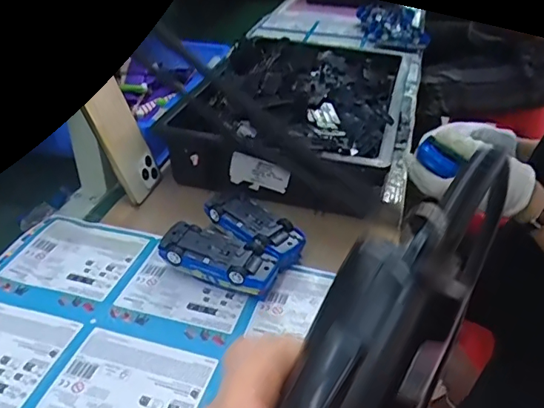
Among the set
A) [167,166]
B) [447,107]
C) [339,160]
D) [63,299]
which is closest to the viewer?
[63,299]

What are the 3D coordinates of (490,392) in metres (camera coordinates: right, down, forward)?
(0.360, 0.310, 0.842)

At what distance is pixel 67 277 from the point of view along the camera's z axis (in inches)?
22.76

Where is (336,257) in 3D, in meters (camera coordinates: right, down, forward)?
(0.094, 0.078, 0.746)

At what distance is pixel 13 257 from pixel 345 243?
42.8 cm

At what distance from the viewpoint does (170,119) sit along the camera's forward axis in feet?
2.305

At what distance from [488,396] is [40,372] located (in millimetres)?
706

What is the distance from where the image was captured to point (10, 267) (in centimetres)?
59.0

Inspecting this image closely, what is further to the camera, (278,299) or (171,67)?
(171,67)

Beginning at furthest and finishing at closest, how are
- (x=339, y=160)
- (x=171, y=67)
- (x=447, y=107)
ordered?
(x=447, y=107), (x=171, y=67), (x=339, y=160)

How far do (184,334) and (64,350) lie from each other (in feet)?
0.377

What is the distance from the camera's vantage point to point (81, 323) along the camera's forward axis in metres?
0.521

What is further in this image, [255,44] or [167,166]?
[255,44]

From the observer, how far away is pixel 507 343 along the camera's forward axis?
30.29 inches

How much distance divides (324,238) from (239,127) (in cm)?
20.1

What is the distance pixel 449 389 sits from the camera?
1.051 meters

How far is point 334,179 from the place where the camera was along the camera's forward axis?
25.53 inches

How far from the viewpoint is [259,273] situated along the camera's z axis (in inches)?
21.55

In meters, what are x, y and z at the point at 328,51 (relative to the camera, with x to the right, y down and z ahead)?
(0.119, -0.319, 1.068)

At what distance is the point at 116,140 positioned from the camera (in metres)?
0.674

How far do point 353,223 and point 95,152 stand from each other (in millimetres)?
362

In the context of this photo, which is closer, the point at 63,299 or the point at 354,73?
the point at 63,299

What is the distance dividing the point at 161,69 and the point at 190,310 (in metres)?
0.579
